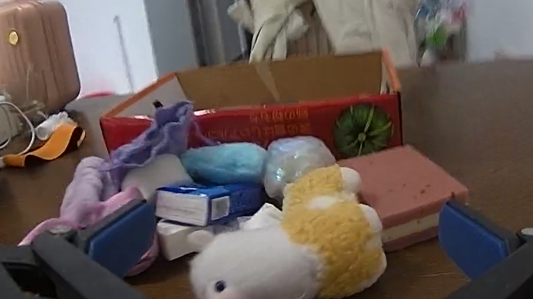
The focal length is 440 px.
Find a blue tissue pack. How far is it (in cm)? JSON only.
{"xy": [191, 205], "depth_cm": 30.3}
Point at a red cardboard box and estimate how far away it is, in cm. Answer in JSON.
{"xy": [344, 83], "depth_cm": 62.3}
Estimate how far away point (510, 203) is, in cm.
31.4
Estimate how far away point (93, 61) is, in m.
2.991
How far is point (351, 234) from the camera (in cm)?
23.1
